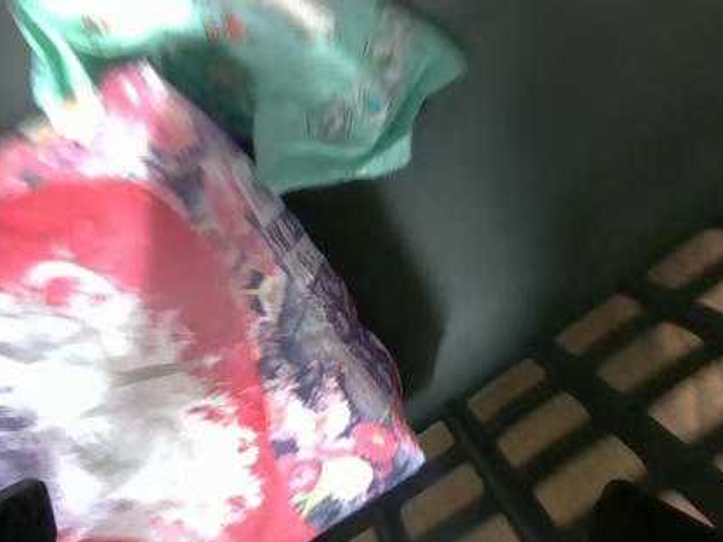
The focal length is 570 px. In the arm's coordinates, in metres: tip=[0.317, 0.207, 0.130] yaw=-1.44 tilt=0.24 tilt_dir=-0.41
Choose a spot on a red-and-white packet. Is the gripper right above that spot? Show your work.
Red-and-white packet: at (108, 347)
Spot straight below the gripper: (292, 395)
Offset right in the image ≈ -0.044 m
Offset up in the image ≈ 0.015 m
Image right, in the arm's axes = (cos(yaw), sin(yaw)) = (cos(-1.44), sin(-1.44)) = (0.130, -0.991)
Image up, in the arm's axes = (-sin(yaw), cos(yaw)) = (0.991, 0.130)
Move = offset right * image right + offset up * image up = -0.044 * (0.130, -0.991) + 0.015 * (0.991, 0.130) = (0.009, 0.046) m
Goal = tip + move = (0.317, 0.207) + (0.009, 0.046) = (0.326, 0.253) m
Length of the move = sqrt(0.009^2 + 0.046^2) = 0.047 m
Lined up (within 0.02 m)? 0.047 >= 0.02, so no
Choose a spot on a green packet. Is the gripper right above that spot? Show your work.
Green packet: at (316, 87)
Spot straight below the gripper: (292, 395)
Offset right in the image ≈ 0.008 m
Offset up in the image ≈ 0.077 m
Image right, in the arm's axes = (cos(yaw), sin(yaw)) = (cos(-1.44), sin(-1.44)) = (0.130, -0.991)
Image up, in the arm's axes = (-sin(yaw), cos(yaw)) = (0.991, 0.130)
Move = offset right * image right + offset up * image up = 0.008 * (0.130, -0.991) + 0.077 * (0.991, 0.130) = (0.077, 0.002) m
Goal = tip + move = (0.317, 0.207) + (0.077, 0.002) = (0.394, 0.209) m
Length of the move = sqrt(0.077^2 + 0.002^2) = 0.077 m
Lined up (within 0.02 m)? 0.077 >= 0.02, so no
